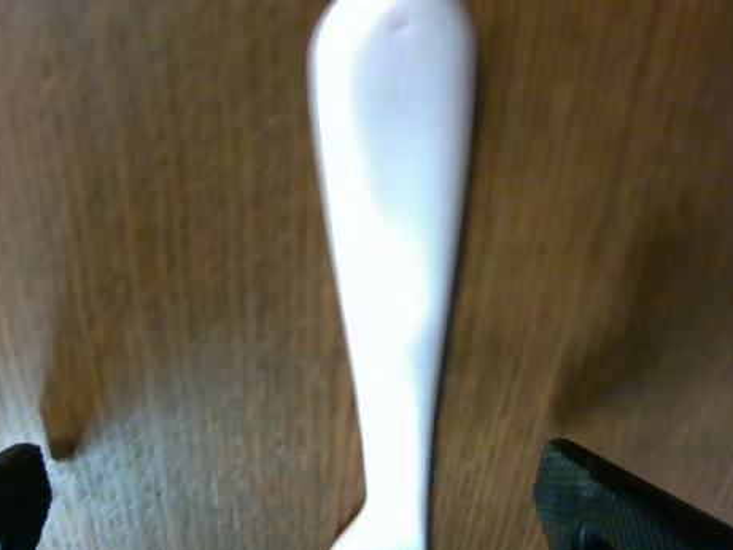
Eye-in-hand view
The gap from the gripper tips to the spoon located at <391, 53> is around 7.2cm.
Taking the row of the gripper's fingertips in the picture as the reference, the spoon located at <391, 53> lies above it.
